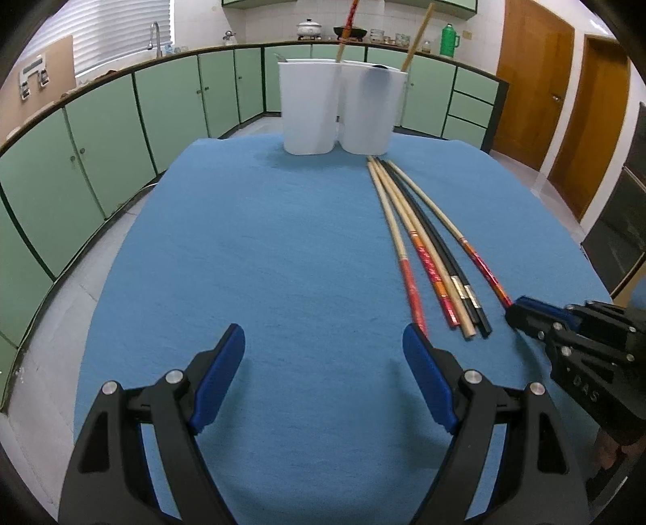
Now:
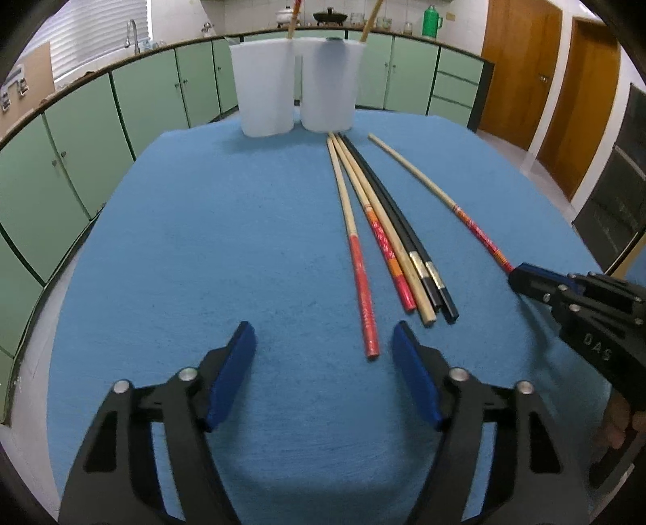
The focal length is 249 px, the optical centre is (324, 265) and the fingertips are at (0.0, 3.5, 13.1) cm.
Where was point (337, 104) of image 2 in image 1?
[376, 129]
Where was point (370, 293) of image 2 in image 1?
[421, 311]
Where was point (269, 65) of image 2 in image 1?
[317, 86]
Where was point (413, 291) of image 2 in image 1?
[457, 310]
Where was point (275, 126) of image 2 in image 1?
[316, 145]
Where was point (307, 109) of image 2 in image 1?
[347, 131]
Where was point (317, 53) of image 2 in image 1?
[363, 79]
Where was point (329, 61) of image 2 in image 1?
[373, 87]
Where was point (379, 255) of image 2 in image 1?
[426, 278]
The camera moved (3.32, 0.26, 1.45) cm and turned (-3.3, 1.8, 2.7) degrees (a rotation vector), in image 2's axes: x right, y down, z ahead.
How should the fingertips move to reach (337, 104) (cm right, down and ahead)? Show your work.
In image 1: (376, 129)
Lens distortion: too large to triangulate
Depth ≈ 24.8 cm
Right of the camera ≈ 1.5 cm
Down from the camera ≈ -18.9 cm
From the fingertips = (right, down, depth) - fingertips = (1.5, -18.9, 24.8) - (0.0, 3.5, 13.1) = (1.5, -22.4, 11.7) cm
Between the fingers? no
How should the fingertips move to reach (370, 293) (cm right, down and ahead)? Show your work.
In image 1: (421, 311)
Lens distortion: too large to triangulate
Depth ≈ 13.6 cm
Right of the camera = (x - centre x) * depth / focal length = (370 - 324) * 13.6 / 249 = 2.5 cm
Down from the camera = (y - centre y) * depth / focal length = (293 - 265) * 13.6 / 249 = 1.5 cm
From the fingertips = (right, down, depth) - fingertips = (2.5, 1.5, 13.6) - (0.0, 3.5, 13.1) = (2.5, -2.0, 0.5) cm
Between the fingers? maybe
